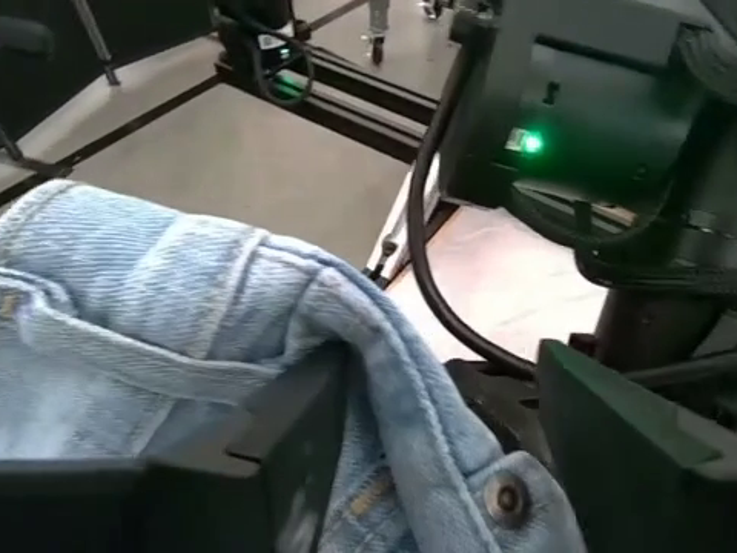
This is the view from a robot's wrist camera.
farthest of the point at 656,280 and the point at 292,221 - The point at 292,221.
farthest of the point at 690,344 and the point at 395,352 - The point at 690,344.
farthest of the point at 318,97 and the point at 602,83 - The point at 318,97.
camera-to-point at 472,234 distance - 0.344 meters.
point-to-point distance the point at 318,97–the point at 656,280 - 0.350 meters.
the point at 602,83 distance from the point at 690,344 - 0.085 meters.
